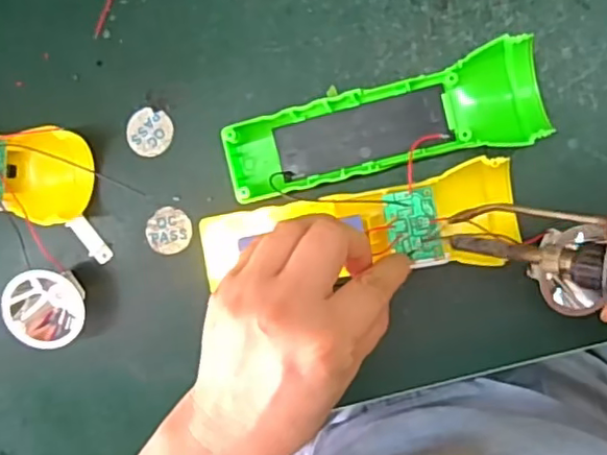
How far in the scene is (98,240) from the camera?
1.209ft

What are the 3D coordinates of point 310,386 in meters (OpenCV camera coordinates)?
(0.003, 0.063, 0.251)

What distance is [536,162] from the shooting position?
1.088ft

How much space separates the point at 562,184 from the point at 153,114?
0.741 ft

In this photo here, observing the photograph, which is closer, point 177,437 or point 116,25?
point 177,437

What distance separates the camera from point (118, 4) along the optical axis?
1.180ft

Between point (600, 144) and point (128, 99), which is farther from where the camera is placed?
point (128, 99)

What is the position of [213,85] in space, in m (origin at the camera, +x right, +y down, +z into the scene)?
(-0.050, -0.079, 0.355)

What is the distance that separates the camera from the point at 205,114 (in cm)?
35.7

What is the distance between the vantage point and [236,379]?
0.26 metres

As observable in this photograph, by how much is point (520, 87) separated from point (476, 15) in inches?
1.76

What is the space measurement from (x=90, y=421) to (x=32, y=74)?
205 millimetres

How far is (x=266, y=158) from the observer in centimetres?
34.9

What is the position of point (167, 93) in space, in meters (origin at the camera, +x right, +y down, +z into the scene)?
(-0.077, -0.076, 0.360)

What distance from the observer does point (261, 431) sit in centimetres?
26.3

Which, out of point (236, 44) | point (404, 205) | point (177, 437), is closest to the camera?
point (177, 437)

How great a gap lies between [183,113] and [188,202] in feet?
0.17

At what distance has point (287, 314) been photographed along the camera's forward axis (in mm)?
248

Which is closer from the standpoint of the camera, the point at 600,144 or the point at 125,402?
the point at 600,144

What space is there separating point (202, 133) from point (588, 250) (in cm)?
20.9

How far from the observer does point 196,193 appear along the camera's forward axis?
1.178 ft

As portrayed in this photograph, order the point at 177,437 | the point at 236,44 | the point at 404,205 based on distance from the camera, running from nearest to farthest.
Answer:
1. the point at 177,437
2. the point at 404,205
3. the point at 236,44

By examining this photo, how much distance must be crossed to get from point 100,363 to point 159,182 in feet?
0.37
